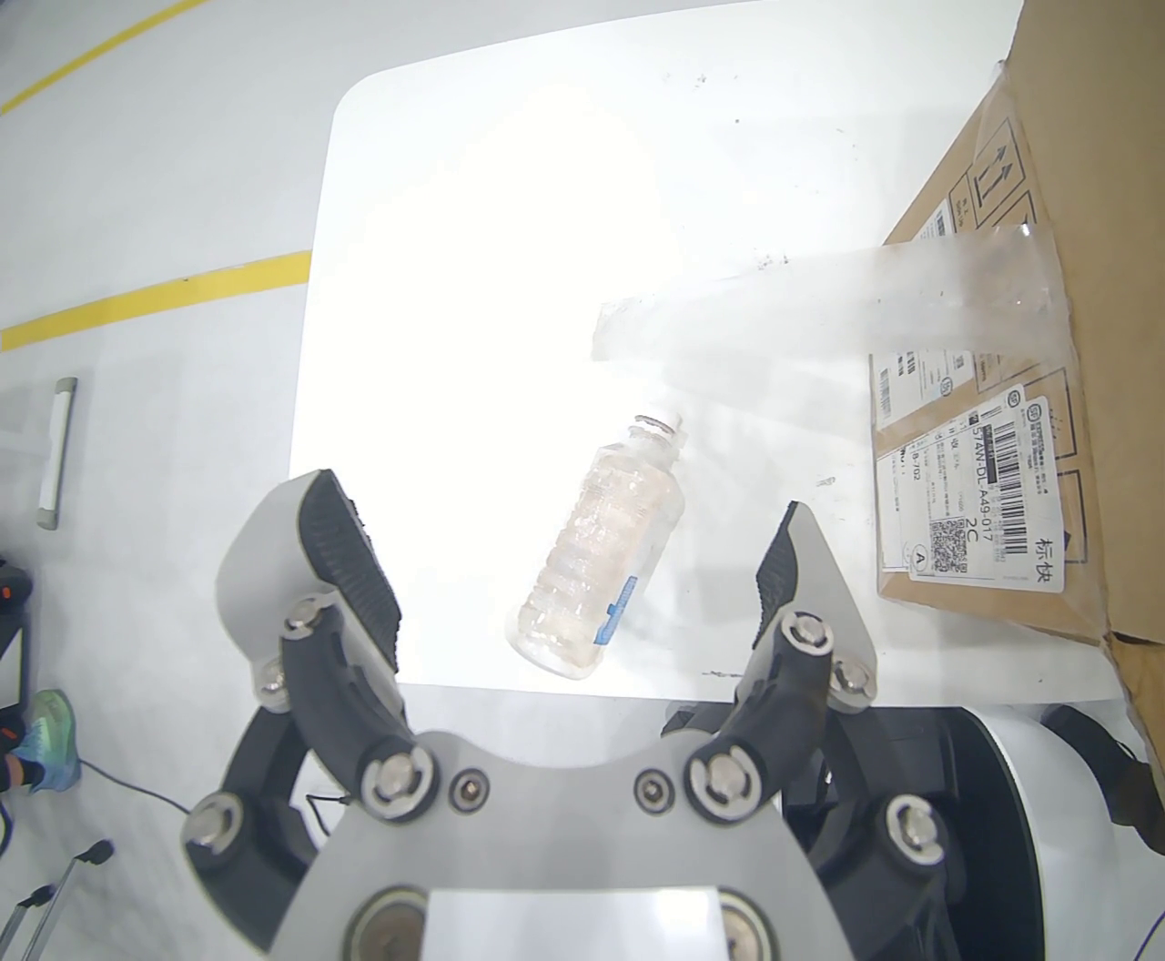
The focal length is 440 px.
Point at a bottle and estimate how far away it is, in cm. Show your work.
Location: (608, 549)
Opposite edges: (547, 669), (674, 412)
Size in the image = √((674 − 547)² + (669 − 412)²) = 287 px
Real size ≈ 18.0 cm
Depth = focal length × real size ÷ size in the image = 440 × 18.0 ÷ 287 = 27.6 cm
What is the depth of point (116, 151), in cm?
139.8
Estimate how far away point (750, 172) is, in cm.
33.8
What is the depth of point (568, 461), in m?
0.334
